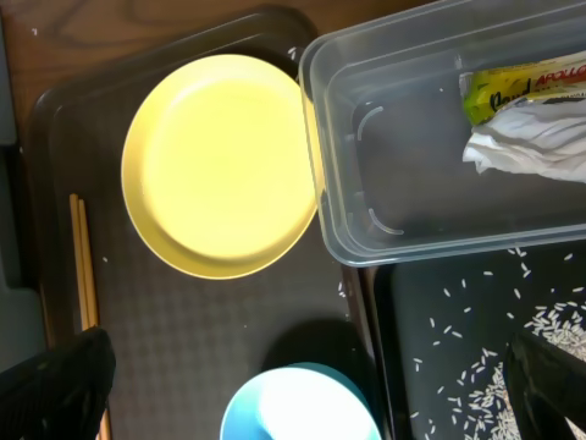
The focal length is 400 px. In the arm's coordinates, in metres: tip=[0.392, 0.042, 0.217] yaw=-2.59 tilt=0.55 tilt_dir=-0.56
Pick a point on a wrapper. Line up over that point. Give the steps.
Wrapper: at (578, 67)
Where the gripper would land: (379, 279)
Offset right in the image ≈ 0.132 m
Offset up in the image ≈ 0.144 m
Image right, in the arm's axes = (cos(yaw), sin(yaw)) = (cos(-2.59), sin(-2.59)) = (-0.852, -0.524)
Image up, in the arm's axes = (-sin(yaw), cos(yaw)) = (0.524, -0.852)
Move = offset right * image right + offset up * image up = 0.132 * (-0.852, -0.524) + 0.144 * (0.524, -0.852) = (-0.037, -0.192) m
New position = tip + move = (0.392, 0.042) + (-0.037, -0.192) = (0.355, -0.150) m
Length of the move = sqrt((-0.037)^2 + (-0.192)^2) = 0.196 m
Lined up to begin with (within 0.02 m)? 0.196 >= 0.02, so no
